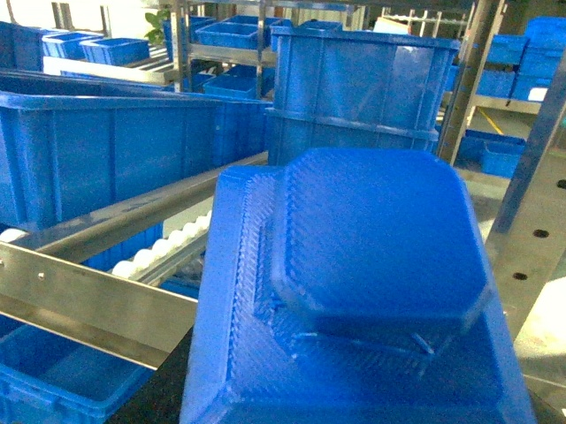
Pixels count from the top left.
Give me the depth of the roller rail @ (88, 305).
A: 58.8 cm B: 37.1 cm
B
Tell me the distance from the viewpoint to the blue bin @ (53, 389).
A: 67.4 cm B: 135.2 cm
A
Under 18 cm from the camera, the spot at (134, 291)?
A: Yes B: No
B
